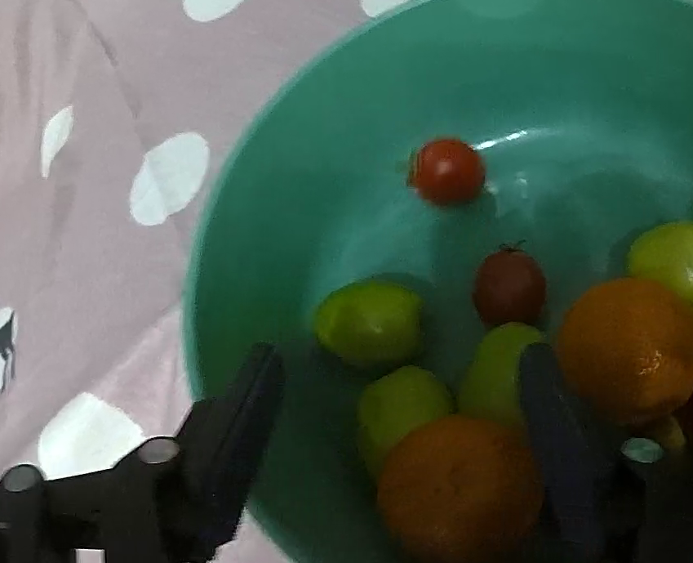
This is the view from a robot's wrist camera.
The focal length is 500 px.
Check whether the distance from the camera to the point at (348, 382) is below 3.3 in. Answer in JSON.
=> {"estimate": false}
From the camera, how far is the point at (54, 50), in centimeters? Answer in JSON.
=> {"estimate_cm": 38.5}
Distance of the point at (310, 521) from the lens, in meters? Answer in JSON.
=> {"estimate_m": 0.123}
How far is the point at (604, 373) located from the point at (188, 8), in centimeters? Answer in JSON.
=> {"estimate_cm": 42.3}
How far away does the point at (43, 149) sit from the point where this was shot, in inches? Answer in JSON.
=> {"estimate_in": 15.8}
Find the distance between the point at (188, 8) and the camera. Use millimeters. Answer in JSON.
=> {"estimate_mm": 378}
